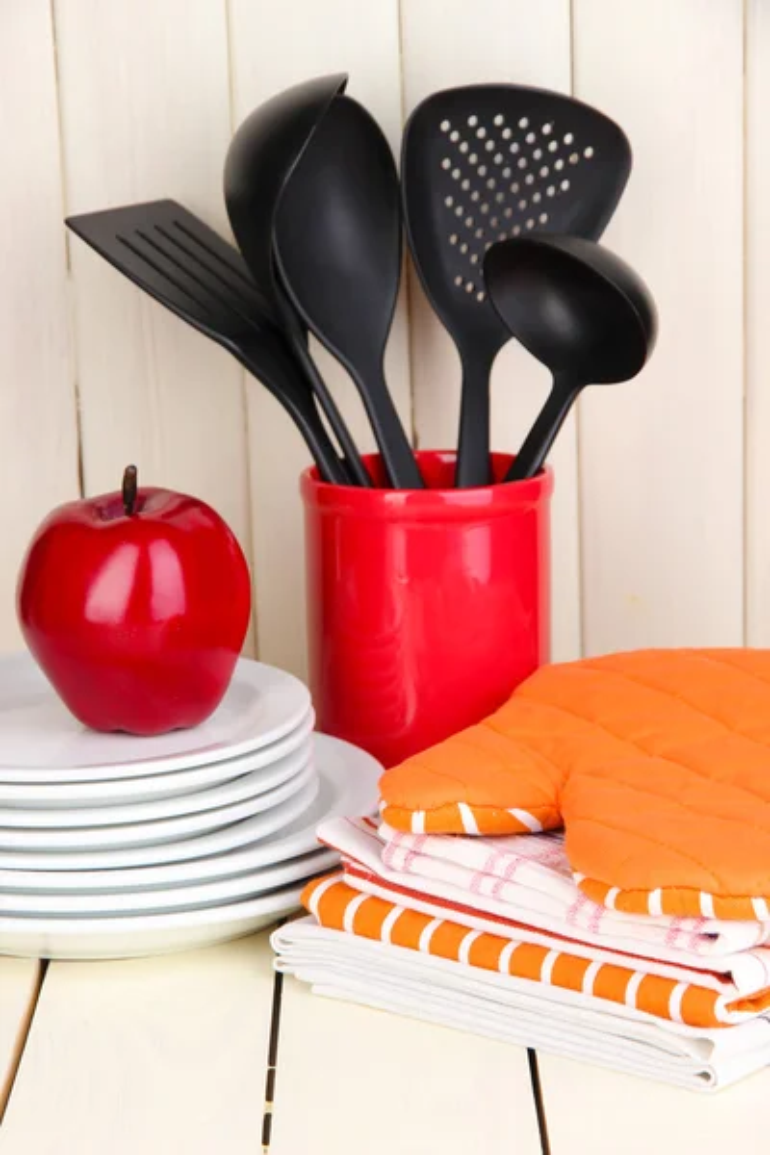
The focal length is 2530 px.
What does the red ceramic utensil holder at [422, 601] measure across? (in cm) Something like 10.2cm.
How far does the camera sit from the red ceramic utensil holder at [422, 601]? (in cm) Depth: 98.0cm.
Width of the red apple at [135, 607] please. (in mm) 82mm wide.
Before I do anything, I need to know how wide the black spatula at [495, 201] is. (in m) About 0.082m across.
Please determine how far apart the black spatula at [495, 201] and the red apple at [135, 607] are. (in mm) About 251mm, straight-line.
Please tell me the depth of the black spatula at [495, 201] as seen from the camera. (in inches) 40.4in or so.
